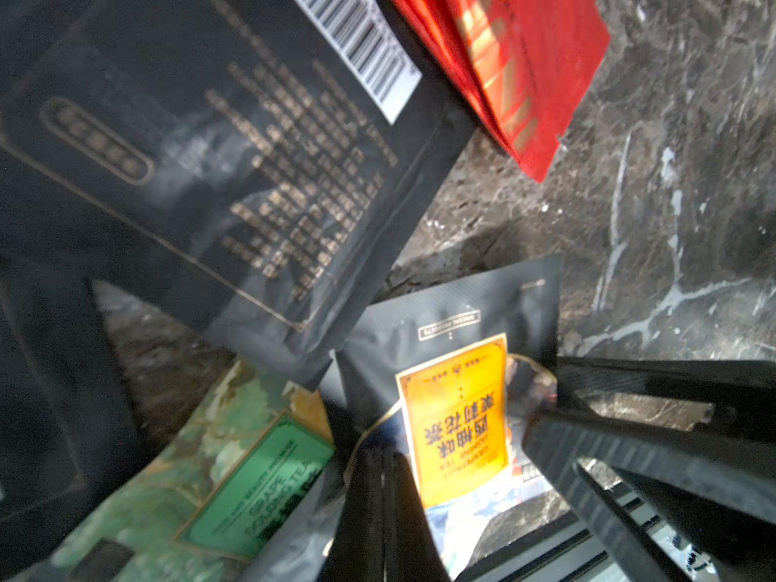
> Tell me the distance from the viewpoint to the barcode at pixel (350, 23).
About 6.7 cm.
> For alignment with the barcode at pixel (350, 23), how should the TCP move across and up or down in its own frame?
0.8 cm left and 10.3 cm up.
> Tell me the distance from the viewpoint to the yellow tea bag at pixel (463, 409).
About 9.7 cm.
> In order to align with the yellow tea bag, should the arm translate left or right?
Right.
